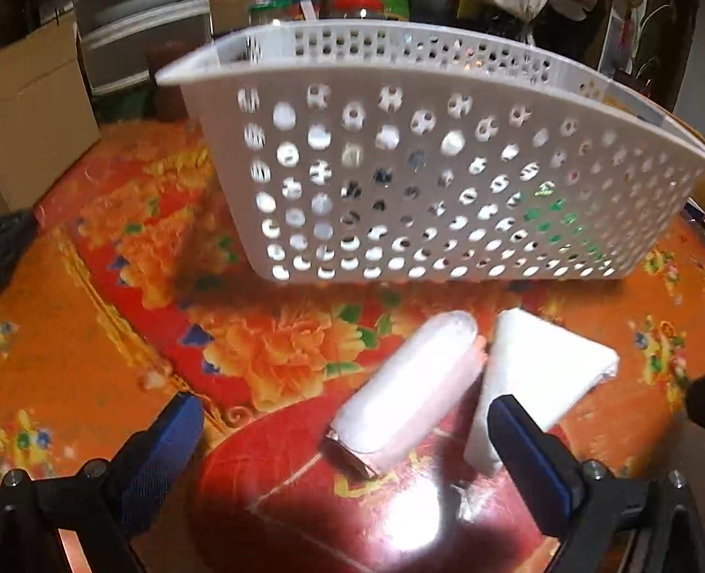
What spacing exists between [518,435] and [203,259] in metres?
0.199

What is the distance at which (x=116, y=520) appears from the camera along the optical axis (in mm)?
50

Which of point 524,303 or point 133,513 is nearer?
point 133,513

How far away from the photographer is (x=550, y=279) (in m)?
0.185

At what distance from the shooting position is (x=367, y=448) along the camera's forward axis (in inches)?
4.34

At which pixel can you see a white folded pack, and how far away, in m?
(538,379), 0.128 m

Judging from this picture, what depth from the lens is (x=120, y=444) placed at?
4.88 inches

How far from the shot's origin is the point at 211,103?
3.75 inches

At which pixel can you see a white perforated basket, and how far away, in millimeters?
(410, 184), 124 millimeters

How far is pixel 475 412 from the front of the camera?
0.431ft

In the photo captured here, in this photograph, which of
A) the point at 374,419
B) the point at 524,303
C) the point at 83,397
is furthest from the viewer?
the point at 524,303

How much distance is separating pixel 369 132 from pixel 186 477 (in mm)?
156

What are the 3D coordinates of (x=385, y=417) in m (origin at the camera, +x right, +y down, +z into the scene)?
(0.012, 0.047, 0.116)

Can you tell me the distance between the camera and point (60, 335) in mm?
160

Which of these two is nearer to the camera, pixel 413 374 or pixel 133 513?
pixel 133 513

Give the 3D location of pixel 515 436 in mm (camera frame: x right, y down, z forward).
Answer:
(49, 45, 87)

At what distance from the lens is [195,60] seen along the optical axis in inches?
4.34

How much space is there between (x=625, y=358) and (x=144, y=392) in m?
0.279

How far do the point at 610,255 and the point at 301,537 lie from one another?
222 millimetres

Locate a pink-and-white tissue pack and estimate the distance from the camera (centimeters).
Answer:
(405,395), 12.2 centimeters
